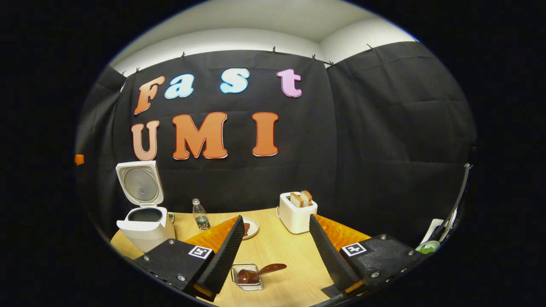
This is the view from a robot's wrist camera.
Distance of the spot at pixel (x=262, y=65) from the lens in cm? Answer in a sentence.
The distance from the camera to the spot at pixel (x=262, y=65) is 78 cm.
Can you measure the spot at pixel (x=297, y=92) to the spot at pixel (x=262, y=65) in cm? Answer in a sentence.
The spot at pixel (x=262, y=65) lies at a distance from the spot at pixel (x=297, y=92) of about 35 cm.
Report the depth value at the spot at pixel (x=297, y=92). In cm, please. Answer in a sentence.
Looking through the camera, the spot at pixel (x=297, y=92) is about 86 cm away.
